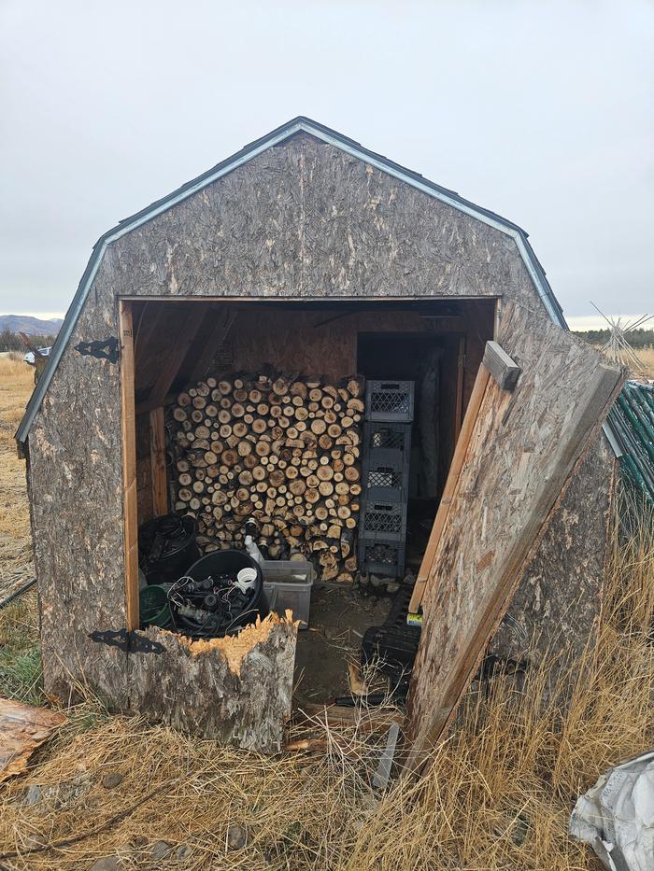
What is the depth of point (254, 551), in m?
4.615
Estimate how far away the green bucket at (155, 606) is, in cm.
375.0
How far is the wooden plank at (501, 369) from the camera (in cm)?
221.1
